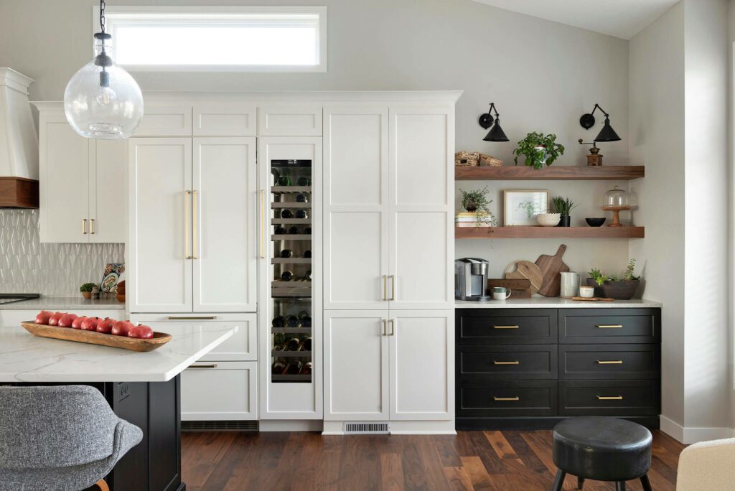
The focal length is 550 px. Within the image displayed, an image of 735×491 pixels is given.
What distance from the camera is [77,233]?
400 cm

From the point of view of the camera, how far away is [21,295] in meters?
4.20

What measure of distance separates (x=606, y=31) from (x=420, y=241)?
2232 millimetres

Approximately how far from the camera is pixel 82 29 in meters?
4.26

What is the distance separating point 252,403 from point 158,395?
4.35 ft

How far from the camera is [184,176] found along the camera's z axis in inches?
146

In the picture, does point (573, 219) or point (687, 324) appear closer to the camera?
point (687, 324)

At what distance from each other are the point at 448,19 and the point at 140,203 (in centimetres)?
267

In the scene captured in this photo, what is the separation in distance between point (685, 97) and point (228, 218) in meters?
3.08

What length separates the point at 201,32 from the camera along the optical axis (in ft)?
14.0

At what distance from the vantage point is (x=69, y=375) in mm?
1818

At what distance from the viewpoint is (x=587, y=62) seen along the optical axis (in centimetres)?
426

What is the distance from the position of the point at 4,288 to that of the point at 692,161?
5.09 meters

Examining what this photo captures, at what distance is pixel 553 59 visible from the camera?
14.0 feet

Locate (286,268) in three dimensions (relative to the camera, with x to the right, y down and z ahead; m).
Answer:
(-0.56, 0.16, 3.73)

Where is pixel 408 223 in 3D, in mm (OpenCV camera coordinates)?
(279, -148, 3699)

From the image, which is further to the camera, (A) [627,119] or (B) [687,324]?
(A) [627,119]

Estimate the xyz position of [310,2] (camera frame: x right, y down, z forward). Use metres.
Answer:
(-0.44, -1.87, 4.21)

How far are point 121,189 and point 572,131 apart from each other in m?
3.44

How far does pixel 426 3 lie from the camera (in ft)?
13.9
